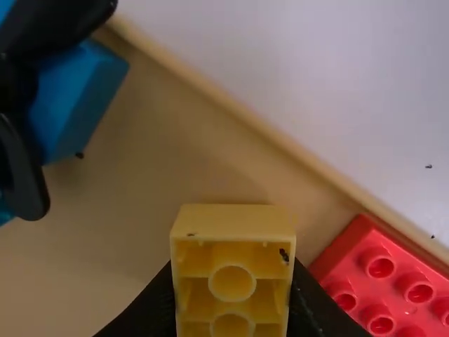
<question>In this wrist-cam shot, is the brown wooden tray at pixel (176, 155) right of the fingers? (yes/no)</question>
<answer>no</answer>
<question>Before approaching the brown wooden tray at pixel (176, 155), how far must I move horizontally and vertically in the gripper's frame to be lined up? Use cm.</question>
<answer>1.8 cm left, 3.8 cm up.</answer>
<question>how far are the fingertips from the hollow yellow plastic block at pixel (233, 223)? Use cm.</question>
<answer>2.5 cm.</answer>
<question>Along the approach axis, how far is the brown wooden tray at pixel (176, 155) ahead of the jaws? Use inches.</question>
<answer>0.5 in forward.</answer>
